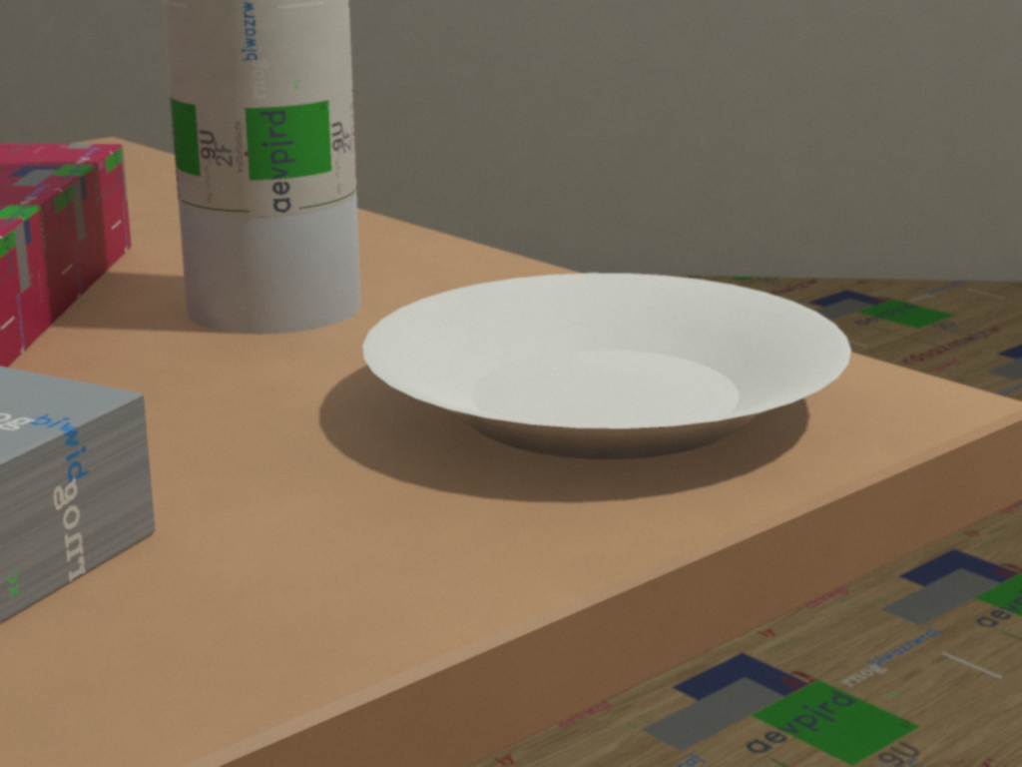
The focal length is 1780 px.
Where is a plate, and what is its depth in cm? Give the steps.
Location: (606, 360)
Endpoints: (369, 366), (845, 366)
Apparent size = 845 - 369 = 476 px
True size ≈ 13.2 cm
Depth = focal length × true size / apparent size = 1780 × 13.2 / 476 = 49.4 cm
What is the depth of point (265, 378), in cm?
54.8
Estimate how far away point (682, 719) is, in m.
1.820
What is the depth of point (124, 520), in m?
0.428
